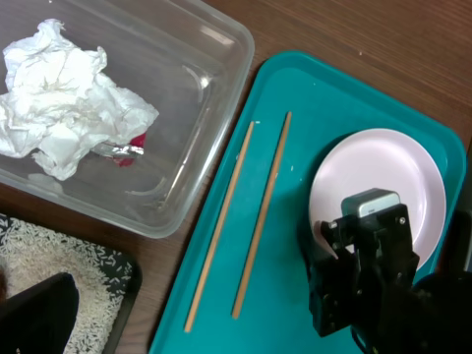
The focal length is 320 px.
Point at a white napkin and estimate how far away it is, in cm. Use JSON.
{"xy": [65, 111], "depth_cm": 27.2}
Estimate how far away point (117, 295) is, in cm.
32.3
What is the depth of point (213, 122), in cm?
28.5
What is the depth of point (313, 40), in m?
0.38
